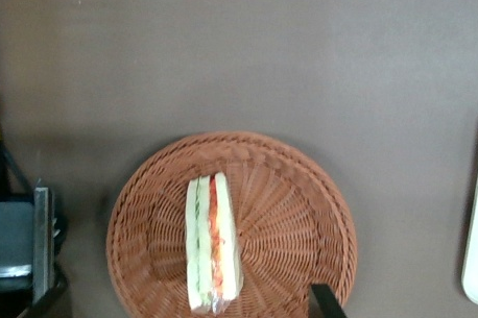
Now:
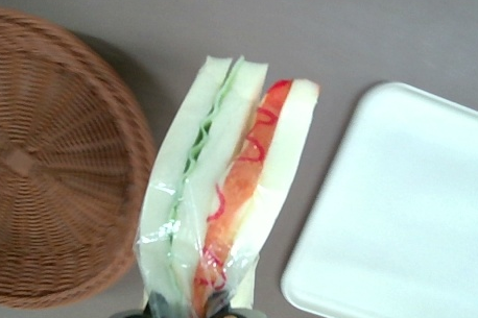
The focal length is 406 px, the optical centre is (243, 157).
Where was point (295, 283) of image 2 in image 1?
[473, 283]
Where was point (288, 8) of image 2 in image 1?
[409, 69]
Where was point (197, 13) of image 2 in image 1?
[341, 92]
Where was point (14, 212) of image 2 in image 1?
hidden
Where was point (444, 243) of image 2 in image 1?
out of view
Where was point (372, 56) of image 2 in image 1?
out of view
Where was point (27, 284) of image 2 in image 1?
out of view
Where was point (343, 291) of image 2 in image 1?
out of view
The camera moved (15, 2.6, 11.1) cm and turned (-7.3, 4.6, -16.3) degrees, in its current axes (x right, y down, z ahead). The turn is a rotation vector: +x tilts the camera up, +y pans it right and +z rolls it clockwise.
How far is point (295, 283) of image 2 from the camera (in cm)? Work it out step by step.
Same point in image 1: (473, 283)
Lens distortion: small
Corrected for the turn = (473, 283) rotated by (7.3, -4.6, 16.3) degrees = (391, 275)
Parallax in x = 391 − 295 = 96 px
Pixels from centre = 391 − 243 = 148 px
Depth = (focal length × move right − pixels from centre × move ahead) / parallax = (406 × 15 − 148 × 11.1) / 96 = (6090 − 1642.8) / 96 = 4447.2 / 96 = 46.3 cm
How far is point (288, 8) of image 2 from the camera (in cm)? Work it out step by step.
Same point in image 1: (409, 69)
Lens distortion: small
Corrected for the turn = (409, 69) rotated by (7.3, -4.6, 16.3) degrees = (402, 64)
Parallax in x = 402 − 288 = 114 px
Pixels from centre = 402 − 243 = 159 px
Depth = (focal length × move right − pixels from centre × move ahead) / parallax = (406 × 15 − 159 × 11.1) / 114 = (6090 − 1764.9) / 114 = 4325.1 / 114 = 37.9 cm
